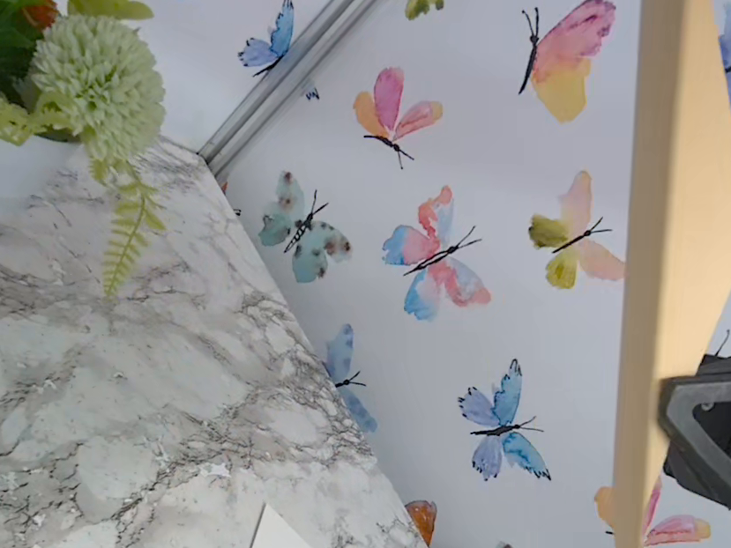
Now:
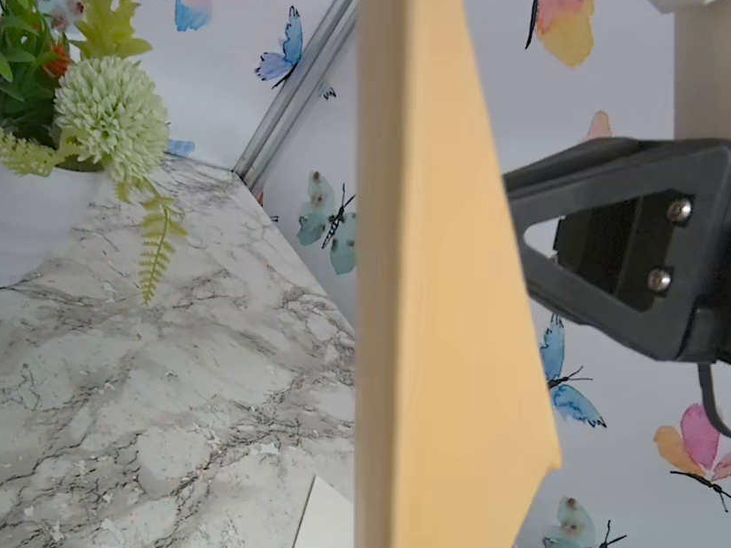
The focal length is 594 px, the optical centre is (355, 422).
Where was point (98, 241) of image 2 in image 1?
[49, 212]
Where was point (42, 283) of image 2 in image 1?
out of view
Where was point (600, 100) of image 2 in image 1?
[584, 159]
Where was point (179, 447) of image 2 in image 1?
[124, 462]
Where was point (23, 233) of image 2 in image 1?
out of view
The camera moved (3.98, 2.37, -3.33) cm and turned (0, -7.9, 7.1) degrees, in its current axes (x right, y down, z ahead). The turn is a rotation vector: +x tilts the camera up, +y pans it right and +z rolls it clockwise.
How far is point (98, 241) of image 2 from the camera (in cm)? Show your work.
Match in image 1: (49, 212)
Lens distortion: small, but non-square pixels can throw off triangulation
Estimated depth ≈ 55.1 cm
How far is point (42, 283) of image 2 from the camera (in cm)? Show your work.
Match in image 1: out of view, so can't triangulate
Estimated depth ≈ 47.0 cm
